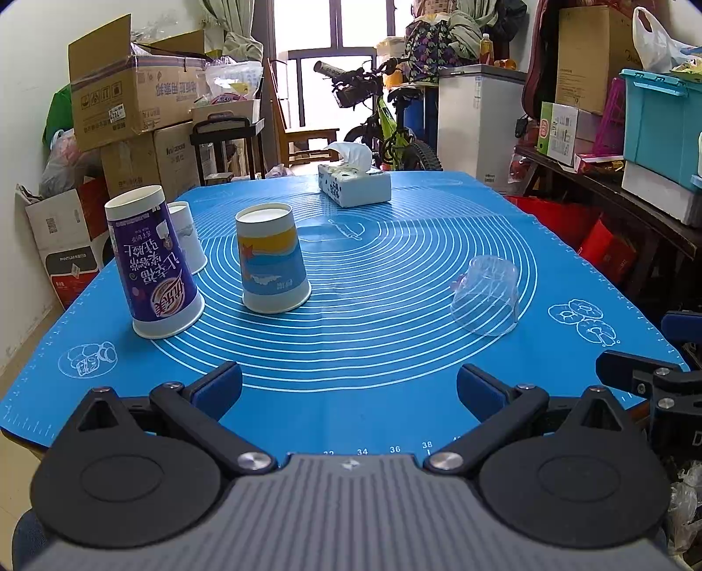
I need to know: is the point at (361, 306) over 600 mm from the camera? no
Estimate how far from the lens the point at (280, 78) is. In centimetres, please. 216.3 cm
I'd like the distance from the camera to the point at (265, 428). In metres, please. 0.192 m
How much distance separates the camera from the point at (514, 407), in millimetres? 79 mm
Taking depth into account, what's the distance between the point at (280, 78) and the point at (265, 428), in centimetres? 266.7 cm
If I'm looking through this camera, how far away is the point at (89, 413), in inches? 2.5 in
